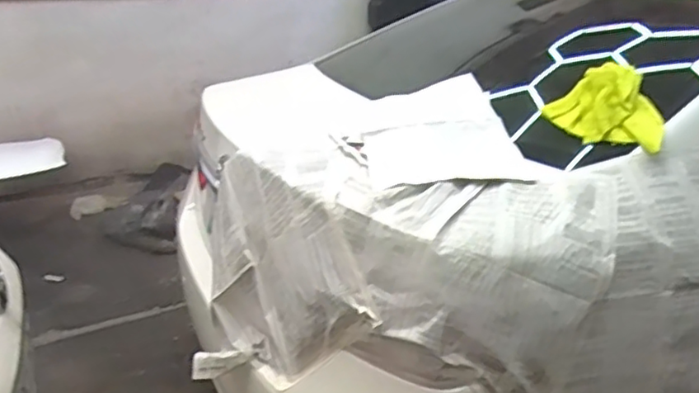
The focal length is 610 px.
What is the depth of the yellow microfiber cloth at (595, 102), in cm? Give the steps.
Endpoints: (541, 115), (662, 115)
Real size ≈ 24.9 cm
Size in the image = 662 - 541 = 121 px
Depth = focal length * real size / size in the image = 610 * 24.9 / 121 = 125.5 cm
